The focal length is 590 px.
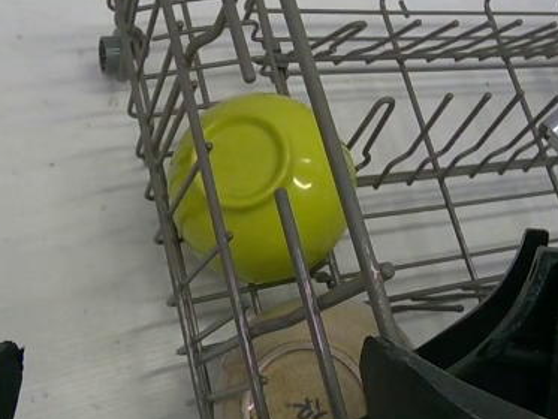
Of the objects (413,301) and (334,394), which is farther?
(413,301)

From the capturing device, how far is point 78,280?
14.07 inches

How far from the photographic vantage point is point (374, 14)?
0.522 m

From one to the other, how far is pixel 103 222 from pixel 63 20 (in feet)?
0.532

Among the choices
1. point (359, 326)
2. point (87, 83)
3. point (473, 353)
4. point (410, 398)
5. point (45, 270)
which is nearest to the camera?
point (410, 398)

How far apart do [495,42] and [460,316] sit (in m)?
0.273

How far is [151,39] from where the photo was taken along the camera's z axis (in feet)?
1.365

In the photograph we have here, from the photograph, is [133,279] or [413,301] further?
[413,301]

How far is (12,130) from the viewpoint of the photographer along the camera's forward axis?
38.0 centimetres

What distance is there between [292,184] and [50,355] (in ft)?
0.585

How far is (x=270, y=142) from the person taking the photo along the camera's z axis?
0.305m

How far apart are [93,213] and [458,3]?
1.326 ft

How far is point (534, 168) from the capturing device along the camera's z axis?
529mm

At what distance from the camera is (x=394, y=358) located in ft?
0.413

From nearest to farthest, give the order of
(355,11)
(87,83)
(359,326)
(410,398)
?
(410,398)
(359,326)
(87,83)
(355,11)

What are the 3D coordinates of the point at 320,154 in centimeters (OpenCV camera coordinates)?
(2.1, -2.8, 30.9)

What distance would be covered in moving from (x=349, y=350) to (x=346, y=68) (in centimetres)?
29.4

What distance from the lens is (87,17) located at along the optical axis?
43.5 cm

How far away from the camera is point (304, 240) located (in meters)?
0.306

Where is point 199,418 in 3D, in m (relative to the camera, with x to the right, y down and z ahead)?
(-0.049, 0.130, 0.351)

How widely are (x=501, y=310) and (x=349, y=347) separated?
7.1 centimetres

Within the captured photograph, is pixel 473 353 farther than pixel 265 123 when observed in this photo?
No

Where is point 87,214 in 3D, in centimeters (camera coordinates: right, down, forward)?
(-12.7, 0.3, 37.6)
